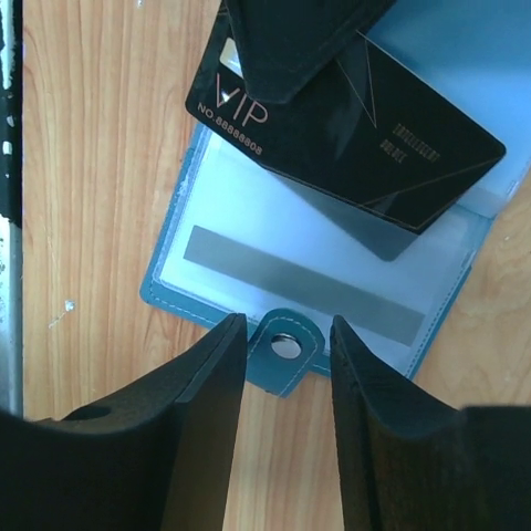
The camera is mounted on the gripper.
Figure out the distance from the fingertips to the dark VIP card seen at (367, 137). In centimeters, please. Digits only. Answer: 6.2
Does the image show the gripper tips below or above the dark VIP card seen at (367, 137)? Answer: below
